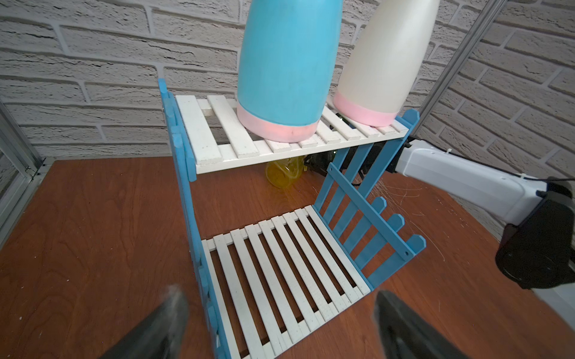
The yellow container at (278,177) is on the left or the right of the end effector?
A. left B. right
A
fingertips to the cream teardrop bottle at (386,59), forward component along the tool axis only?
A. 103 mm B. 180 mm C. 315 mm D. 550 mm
B
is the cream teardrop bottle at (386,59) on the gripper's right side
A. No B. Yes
B
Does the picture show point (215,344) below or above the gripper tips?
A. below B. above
A
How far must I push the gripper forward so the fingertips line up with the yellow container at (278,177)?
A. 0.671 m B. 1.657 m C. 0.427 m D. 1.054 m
C
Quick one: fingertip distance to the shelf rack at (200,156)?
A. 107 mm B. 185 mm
A
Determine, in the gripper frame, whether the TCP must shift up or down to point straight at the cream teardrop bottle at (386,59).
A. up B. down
A
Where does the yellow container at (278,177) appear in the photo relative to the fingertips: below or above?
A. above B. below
A
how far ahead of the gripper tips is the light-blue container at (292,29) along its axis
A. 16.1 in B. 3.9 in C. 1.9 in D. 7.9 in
B
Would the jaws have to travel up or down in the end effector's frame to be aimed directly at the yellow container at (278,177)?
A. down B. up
A
